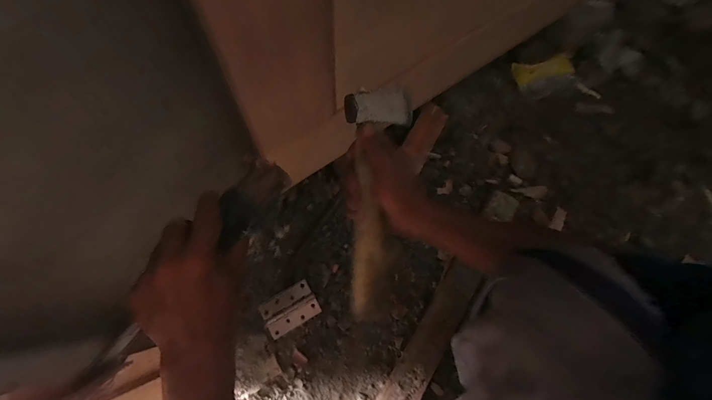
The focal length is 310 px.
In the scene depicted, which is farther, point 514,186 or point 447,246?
point 514,186

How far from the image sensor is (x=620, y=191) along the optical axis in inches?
26.76

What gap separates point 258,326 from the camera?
0.559 m

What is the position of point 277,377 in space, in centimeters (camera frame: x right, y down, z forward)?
(-14.2, 31.9, 55.0)

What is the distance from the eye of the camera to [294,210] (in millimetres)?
635

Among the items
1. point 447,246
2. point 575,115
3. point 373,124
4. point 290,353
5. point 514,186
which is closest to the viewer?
point 373,124

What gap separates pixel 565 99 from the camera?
0.776 meters

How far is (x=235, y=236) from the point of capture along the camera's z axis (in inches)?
11.41

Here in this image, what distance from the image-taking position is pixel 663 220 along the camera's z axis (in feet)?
2.207

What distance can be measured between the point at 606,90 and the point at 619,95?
0.104ft

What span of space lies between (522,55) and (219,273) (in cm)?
103.5

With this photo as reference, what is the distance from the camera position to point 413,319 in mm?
599

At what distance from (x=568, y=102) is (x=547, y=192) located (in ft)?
0.867

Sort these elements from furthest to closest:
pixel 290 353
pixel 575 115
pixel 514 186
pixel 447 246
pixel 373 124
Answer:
pixel 575 115 → pixel 514 186 → pixel 290 353 → pixel 447 246 → pixel 373 124

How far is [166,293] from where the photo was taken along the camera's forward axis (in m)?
0.241

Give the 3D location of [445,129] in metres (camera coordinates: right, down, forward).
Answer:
(0.197, -0.155, 0.671)

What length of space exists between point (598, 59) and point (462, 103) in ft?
1.499

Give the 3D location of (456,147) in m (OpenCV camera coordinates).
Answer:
(0.224, -0.116, 0.680)

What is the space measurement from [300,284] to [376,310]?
0.515 feet

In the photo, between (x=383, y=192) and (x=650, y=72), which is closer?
(x=383, y=192)

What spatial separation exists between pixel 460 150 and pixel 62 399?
0.692 meters

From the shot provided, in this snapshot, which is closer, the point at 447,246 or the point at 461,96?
the point at 447,246

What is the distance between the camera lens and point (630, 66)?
82.3 centimetres
